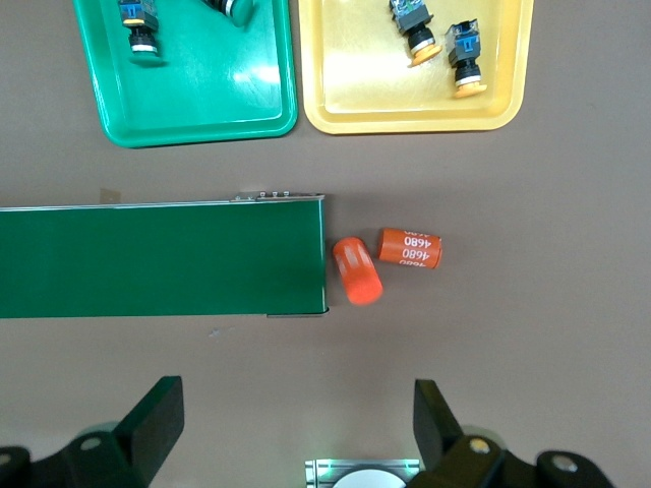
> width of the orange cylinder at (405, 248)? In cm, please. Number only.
4.3
